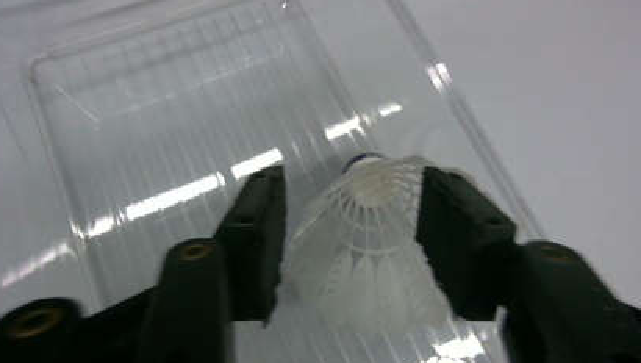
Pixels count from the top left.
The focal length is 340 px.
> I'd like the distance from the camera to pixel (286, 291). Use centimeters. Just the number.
16.2
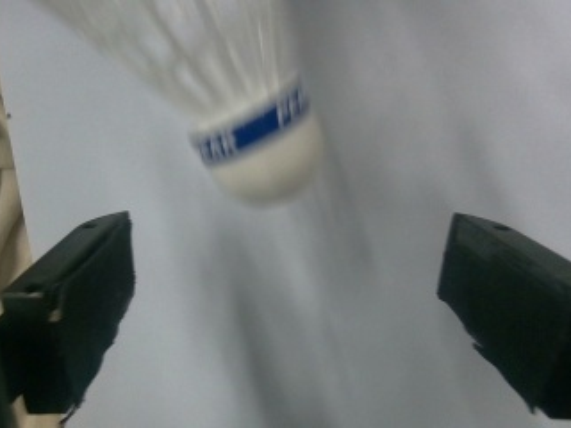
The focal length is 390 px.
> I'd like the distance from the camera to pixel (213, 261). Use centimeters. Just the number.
15.6
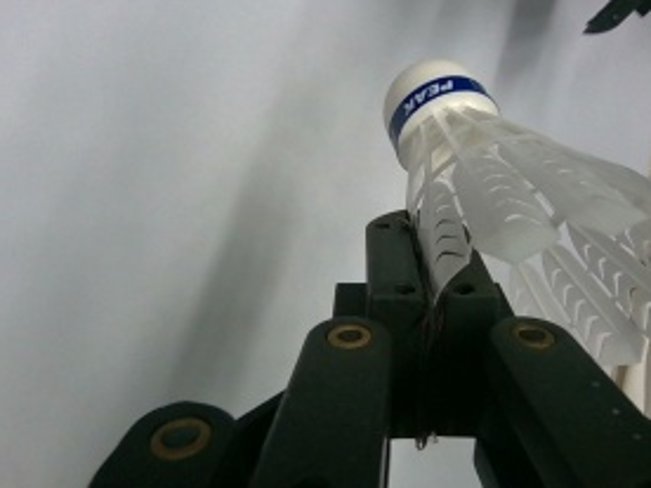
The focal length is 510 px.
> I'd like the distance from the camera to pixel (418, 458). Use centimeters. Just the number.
21.6
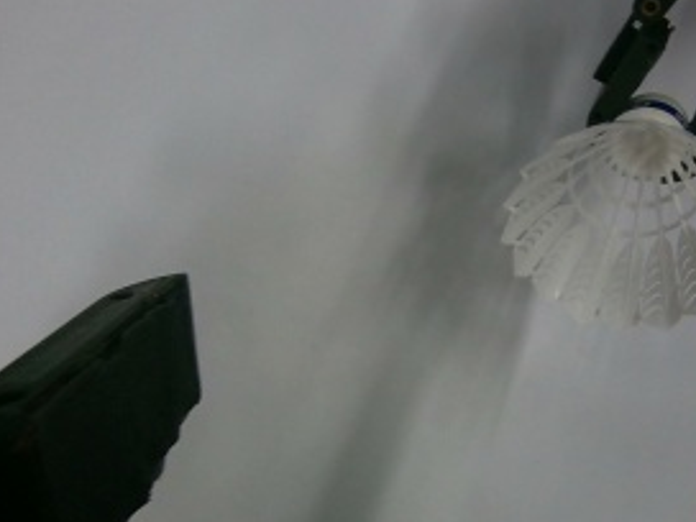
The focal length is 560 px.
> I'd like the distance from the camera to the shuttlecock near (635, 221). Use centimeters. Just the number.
16.1
